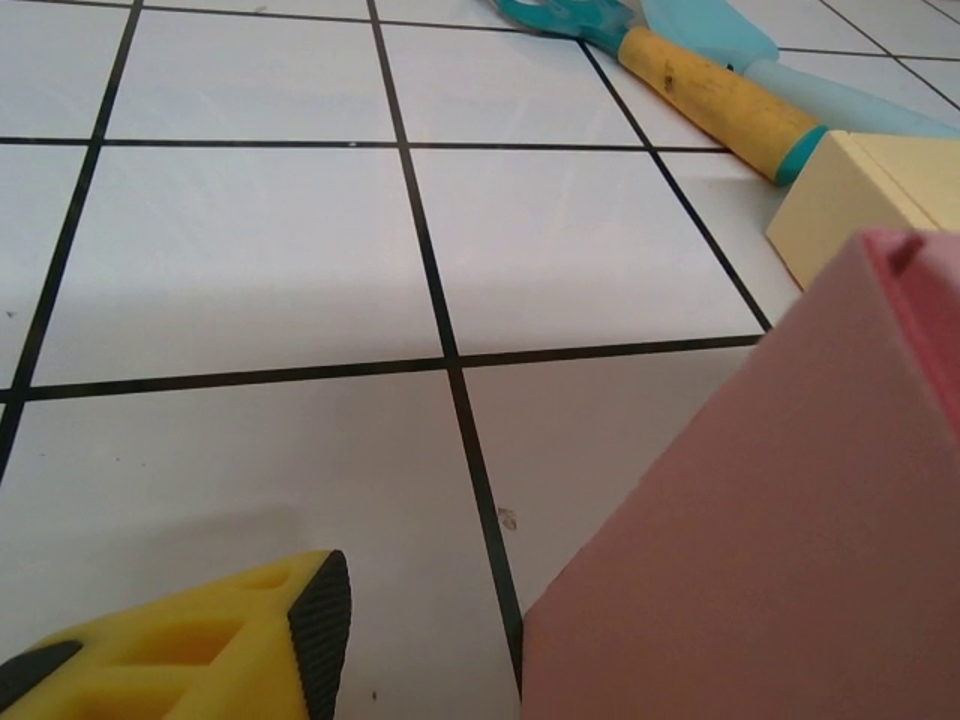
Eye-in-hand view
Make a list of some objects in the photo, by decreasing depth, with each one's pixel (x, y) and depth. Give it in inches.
- light blue spatula: [716, 30]; 11.6 in
- wooden handle teal utensil: [776, 138]; 8.8 in
- cream yellow box: [851, 182]; 6.7 in

